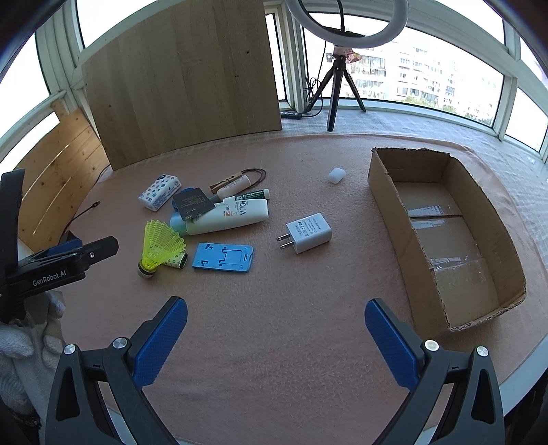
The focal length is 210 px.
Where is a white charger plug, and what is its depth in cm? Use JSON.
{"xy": [309, 232], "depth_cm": 24.2}
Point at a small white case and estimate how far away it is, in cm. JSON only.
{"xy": [154, 196], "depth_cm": 32.7}
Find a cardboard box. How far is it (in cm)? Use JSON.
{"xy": [453, 246], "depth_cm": 21.8}
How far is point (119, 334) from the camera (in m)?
0.211
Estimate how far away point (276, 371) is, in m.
0.177
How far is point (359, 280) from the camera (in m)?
0.222
